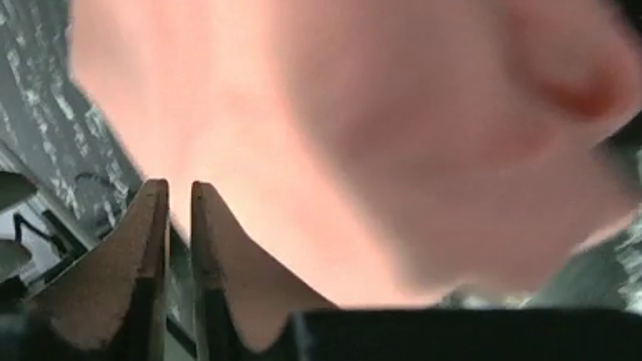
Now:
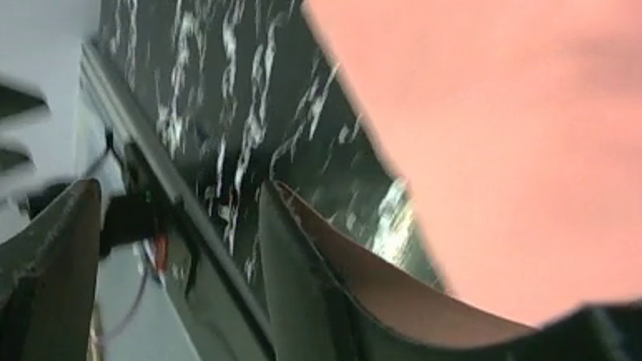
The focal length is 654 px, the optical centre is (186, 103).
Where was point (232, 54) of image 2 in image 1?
[72, 119]
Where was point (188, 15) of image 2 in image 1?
[29, 89]
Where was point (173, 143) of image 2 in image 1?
[75, 207]
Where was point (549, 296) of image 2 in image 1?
hidden
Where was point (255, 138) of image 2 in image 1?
[123, 195]
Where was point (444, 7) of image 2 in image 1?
[152, 69]
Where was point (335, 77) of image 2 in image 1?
hidden
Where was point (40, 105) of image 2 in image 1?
moved
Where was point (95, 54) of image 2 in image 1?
out of view
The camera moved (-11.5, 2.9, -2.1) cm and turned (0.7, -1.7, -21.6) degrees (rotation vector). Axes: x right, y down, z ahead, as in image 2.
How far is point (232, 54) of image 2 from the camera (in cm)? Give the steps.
Same point in image 1: (72, 119)
Lens distortion: small
Without the rotation = (72, 119) rotated by (-0.7, 1.7, 21.6) degrees = (92, 87)
Disparity in x = 92 - 232 = -140 px
Pixels from centre = 92 - 186 = -94 px
Depth = (focal length * move right - pixels from centre * move ahead) / disparity = (654 * (-11.5) - (-94) * (-2.1)) / (-140) = (-7521 - 197.4) / (-140) = -7718.4 / (-140) = 55.1 cm
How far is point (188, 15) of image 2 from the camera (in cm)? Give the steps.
Same point in image 1: (29, 89)
Lens distortion: small
Without the rotation = (29, 89) rotated by (-0.7, 1.7, 21.6) degrees = (64, 44)
Disparity in x = 64 - 188 = -124 px
Pixels from centre = 64 - 186 = -122 px
Depth = (focal length * move right - pixels from centre * move ahead) / disparity = (654 * (-11.5) - (-122) * (-2.1)) / (-124) = (-7521 - 256.2) / (-124) = -7777.2 / (-124) = 62.7 cm
